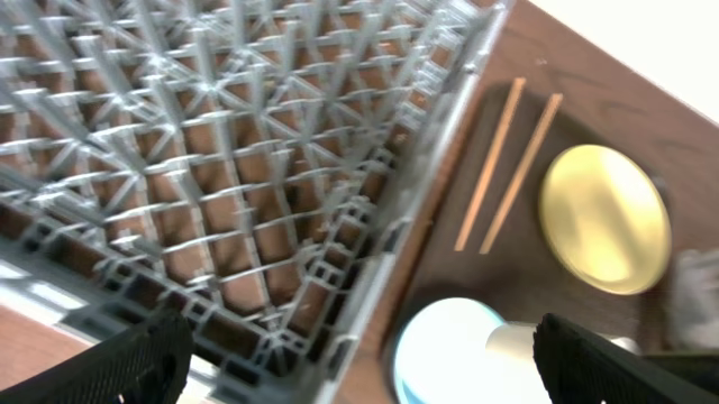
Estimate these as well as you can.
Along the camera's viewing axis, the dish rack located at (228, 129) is 349 millimeters out.
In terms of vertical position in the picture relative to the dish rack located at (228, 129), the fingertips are further down.
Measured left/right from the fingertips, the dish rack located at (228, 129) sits 128 millimeters to the left.
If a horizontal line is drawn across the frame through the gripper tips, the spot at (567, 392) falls below it.
